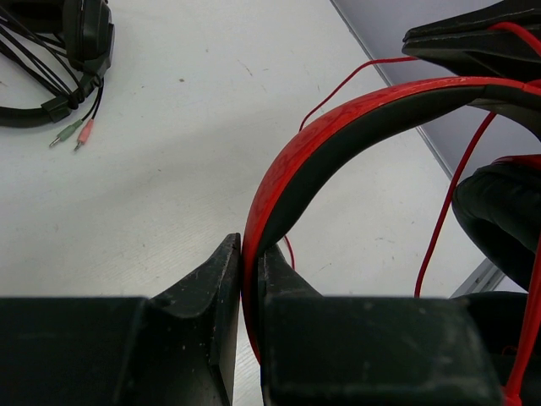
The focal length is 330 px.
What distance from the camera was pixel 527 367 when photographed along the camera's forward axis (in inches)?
5.39

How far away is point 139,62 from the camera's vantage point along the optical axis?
44.6 cm

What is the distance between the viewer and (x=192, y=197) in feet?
1.357

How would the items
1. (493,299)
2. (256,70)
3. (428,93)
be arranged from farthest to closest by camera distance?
(256,70), (493,299), (428,93)

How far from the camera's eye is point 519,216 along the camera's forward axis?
0.126 meters

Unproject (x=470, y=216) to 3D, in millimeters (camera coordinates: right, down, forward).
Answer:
(95, 5, 152)

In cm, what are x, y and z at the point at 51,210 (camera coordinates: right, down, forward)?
(-22.5, 0.4, 34.7)

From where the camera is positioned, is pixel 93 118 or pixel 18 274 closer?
pixel 18 274

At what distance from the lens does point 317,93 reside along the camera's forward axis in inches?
22.08

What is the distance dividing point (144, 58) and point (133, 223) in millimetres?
234

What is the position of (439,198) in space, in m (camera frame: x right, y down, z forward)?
(0.316, -0.014, 0.596)

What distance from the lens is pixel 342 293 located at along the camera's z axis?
453mm

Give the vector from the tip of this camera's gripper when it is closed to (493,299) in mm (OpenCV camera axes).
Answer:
(121, 30, 16)

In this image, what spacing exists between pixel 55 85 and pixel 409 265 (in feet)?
1.762

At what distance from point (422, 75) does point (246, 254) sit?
682 mm

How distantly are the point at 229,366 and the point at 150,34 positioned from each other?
0.499 m

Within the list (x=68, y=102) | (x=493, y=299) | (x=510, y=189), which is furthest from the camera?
(x=68, y=102)

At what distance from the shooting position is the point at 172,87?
454 millimetres

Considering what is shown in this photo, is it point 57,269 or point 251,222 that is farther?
point 57,269

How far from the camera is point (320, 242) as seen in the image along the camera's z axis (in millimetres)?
466

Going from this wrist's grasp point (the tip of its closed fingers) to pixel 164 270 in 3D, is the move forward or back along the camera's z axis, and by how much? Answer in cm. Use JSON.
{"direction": "forward", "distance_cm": 22.3}

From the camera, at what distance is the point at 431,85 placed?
109 millimetres

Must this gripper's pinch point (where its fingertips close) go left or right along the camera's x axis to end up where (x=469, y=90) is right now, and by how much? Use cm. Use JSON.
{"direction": "right", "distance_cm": 7.5}

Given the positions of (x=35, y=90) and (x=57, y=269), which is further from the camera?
(x=35, y=90)

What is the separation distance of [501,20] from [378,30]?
59.1 centimetres

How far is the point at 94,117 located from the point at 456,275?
591mm

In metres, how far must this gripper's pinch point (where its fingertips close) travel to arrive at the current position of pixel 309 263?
0.312
